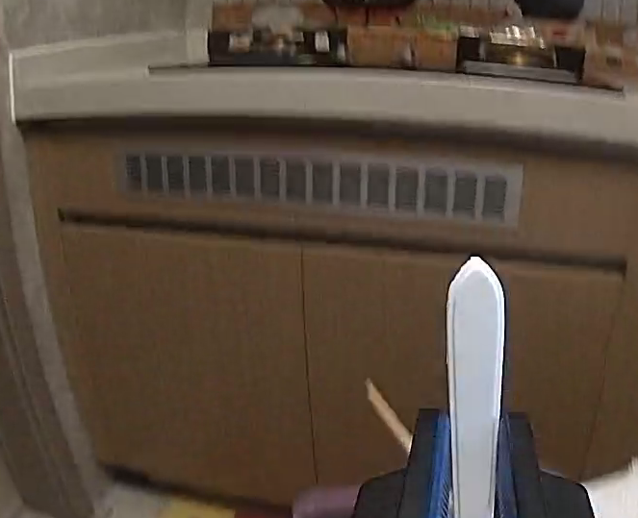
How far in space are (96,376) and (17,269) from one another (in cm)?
25.8

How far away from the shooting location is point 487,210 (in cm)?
74.5

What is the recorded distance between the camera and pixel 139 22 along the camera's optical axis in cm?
118.9

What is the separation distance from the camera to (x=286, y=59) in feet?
3.174

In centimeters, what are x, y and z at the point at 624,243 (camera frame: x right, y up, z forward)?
(39.6, 2.2, 70.3)

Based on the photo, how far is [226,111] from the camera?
2.530ft

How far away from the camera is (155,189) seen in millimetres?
879

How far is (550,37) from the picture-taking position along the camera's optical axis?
1144 mm

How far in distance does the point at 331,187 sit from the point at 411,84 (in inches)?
7.15

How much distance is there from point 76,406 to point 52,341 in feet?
0.504

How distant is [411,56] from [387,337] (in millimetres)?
430

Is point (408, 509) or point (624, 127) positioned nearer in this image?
point (408, 509)

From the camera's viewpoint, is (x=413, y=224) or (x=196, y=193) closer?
(x=413, y=224)

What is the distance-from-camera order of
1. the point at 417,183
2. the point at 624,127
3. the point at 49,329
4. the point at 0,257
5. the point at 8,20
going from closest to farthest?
the point at 624,127
the point at 417,183
the point at 8,20
the point at 0,257
the point at 49,329

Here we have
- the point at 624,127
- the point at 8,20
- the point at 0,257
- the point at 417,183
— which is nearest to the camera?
the point at 624,127

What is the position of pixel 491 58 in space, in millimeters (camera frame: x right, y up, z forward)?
(264, 326, 886)

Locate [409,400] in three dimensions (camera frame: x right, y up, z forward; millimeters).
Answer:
(135, -217, 888)

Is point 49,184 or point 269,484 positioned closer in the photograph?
point 49,184

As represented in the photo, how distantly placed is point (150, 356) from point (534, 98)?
745mm

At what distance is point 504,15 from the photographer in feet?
3.803

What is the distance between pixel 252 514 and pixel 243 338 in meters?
0.459

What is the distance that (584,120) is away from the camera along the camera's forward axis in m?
0.640

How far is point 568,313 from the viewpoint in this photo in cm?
76.0
